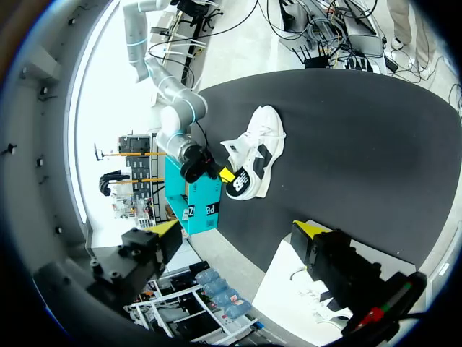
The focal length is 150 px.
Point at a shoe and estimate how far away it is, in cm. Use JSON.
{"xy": [256, 148], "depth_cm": 40.5}
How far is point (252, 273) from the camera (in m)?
1.657
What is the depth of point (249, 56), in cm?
149.8
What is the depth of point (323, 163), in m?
0.328
